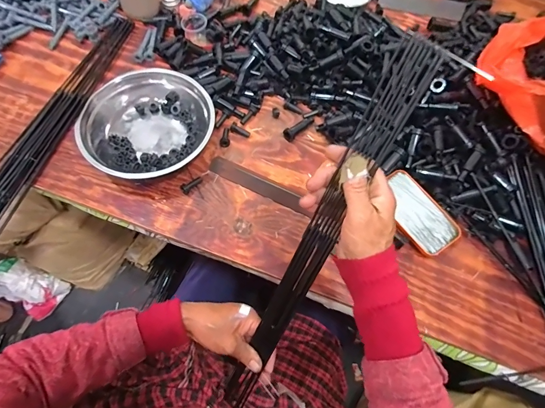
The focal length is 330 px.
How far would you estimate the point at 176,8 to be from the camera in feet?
2.374

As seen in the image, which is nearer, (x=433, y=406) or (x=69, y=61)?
(x=433, y=406)

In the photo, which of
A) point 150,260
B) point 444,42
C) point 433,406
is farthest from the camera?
point 150,260

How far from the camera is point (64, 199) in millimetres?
557

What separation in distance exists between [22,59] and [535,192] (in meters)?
0.997

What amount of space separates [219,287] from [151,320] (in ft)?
0.755

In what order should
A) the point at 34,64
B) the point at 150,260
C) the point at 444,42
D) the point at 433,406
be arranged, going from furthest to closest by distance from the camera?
the point at 150,260, the point at 444,42, the point at 34,64, the point at 433,406

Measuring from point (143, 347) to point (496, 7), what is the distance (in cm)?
105.6

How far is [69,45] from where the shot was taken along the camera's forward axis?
0.682 metres

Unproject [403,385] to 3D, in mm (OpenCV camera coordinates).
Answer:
(122, 170, 315)

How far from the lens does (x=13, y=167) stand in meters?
0.532

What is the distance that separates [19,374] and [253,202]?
0.369m

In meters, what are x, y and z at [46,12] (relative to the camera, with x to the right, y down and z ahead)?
(-0.482, -0.408, 0.686)

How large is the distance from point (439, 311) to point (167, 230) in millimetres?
433

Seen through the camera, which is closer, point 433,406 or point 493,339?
point 433,406

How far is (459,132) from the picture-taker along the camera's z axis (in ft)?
1.868

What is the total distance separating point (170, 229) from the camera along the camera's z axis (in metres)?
0.526

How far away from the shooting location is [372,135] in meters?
0.594

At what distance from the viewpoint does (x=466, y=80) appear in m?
0.603

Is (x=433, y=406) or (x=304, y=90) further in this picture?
(x=304, y=90)

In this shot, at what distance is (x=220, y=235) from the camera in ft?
1.739

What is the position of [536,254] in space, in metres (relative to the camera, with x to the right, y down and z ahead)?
(0.415, 0.081, 0.539)

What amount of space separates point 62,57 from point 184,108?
0.293 metres
